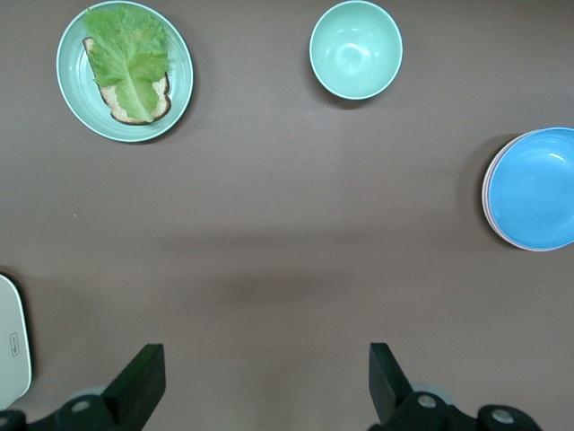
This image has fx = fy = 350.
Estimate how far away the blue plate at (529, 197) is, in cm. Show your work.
True size: about 19.2 cm
Edge pixels: (529, 133), (529, 249)
Apparent size = 249 - 133 = 116 px
Depth = focal length * true size / apparent size = 350 * 19.2 / 116 = 57.9 cm
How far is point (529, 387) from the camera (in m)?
0.65
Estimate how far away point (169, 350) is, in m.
0.61
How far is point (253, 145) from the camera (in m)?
0.56
